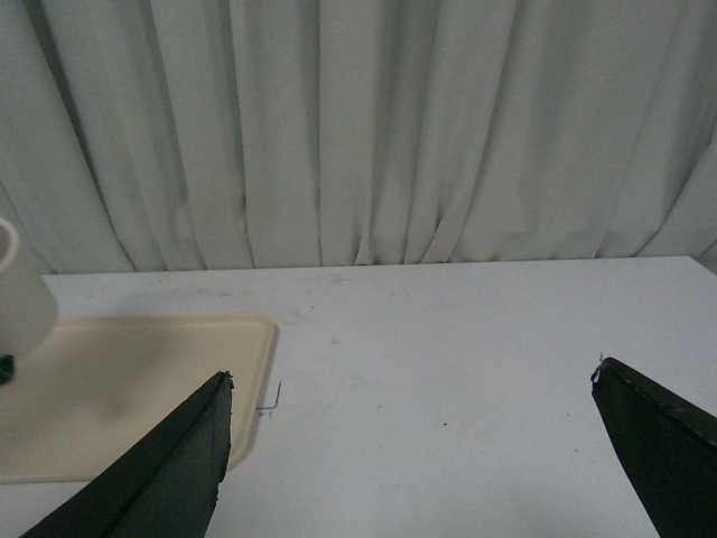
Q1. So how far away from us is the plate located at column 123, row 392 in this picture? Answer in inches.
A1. Relative to the camera, the plate located at column 123, row 392 sits at a depth of 17.9 inches.

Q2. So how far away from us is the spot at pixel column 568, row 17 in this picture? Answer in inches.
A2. Relative to the camera, the spot at pixel column 568, row 17 sits at a depth of 18.8 inches.

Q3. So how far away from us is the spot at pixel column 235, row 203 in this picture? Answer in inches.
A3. Relative to the camera, the spot at pixel column 235, row 203 sits at a depth of 23.0 inches.

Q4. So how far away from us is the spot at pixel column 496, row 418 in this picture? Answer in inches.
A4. Relative to the camera, the spot at pixel column 496, row 418 sits at a depth of 16.6 inches.

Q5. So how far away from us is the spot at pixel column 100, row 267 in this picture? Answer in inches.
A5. Relative to the camera, the spot at pixel column 100, row 267 sits at a depth of 25.7 inches.

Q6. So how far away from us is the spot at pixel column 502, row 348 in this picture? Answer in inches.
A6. Relative to the camera, the spot at pixel column 502, row 348 sits at a depth of 20.1 inches.

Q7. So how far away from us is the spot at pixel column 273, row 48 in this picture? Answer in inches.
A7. The range from the camera to the spot at pixel column 273, row 48 is 18.4 inches.

